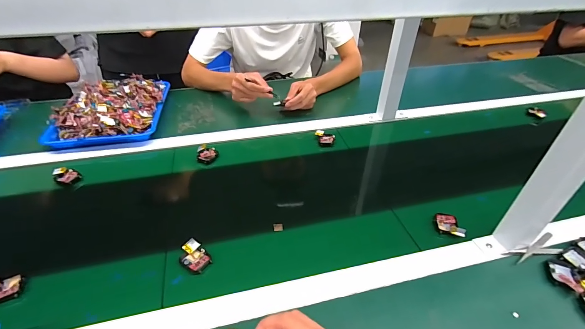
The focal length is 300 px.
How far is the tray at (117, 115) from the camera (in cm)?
80.3
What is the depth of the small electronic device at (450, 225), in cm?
53.9
